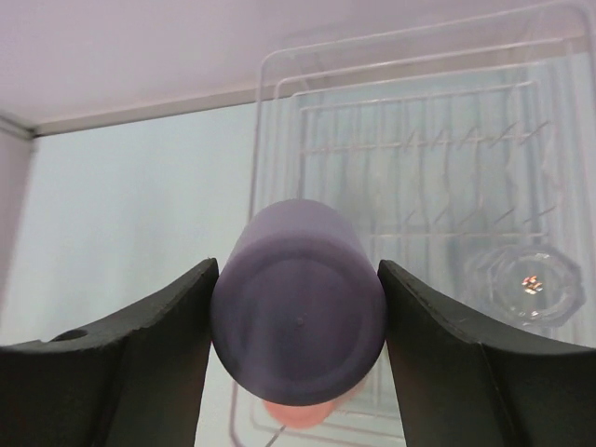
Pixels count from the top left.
Q1. Find the distance between the point at x=331, y=289 and the camera.
A1. 118 mm.

Q2. In this picture, how far from the camera is the point at x=42, y=254?
A2. 598 mm.

Q3. How much distance separates the camera from the point at x=320, y=363?
A3. 120 mm.

Q4. Say the depth of the point at x=286, y=169.
A4. 488 mm.

Q5. Relative to the camera, is the point at x=165, y=276 farther off than the point at x=554, y=91? Return a boolean.
A5. True

Q6. What's the camera depth reading for the point at x=218, y=347?
A6. 123 mm.

